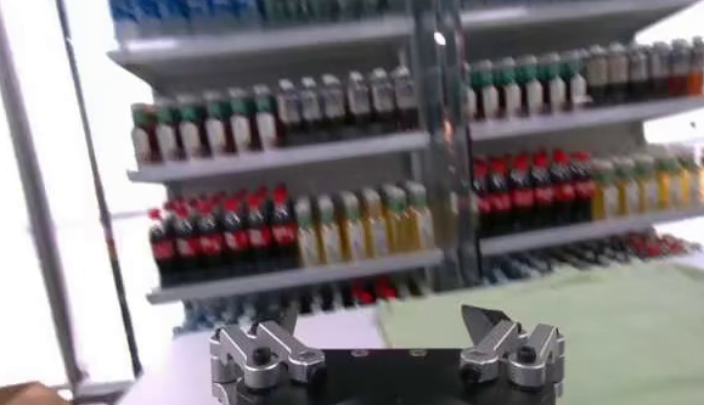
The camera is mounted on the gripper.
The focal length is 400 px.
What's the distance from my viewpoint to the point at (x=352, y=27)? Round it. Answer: 120cm
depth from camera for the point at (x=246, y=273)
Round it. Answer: 120cm
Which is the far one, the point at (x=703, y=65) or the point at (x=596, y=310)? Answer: the point at (x=703, y=65)
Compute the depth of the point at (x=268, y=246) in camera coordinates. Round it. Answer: 120cm
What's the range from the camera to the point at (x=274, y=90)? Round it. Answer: 123cm
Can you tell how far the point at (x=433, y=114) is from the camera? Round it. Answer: 117cm
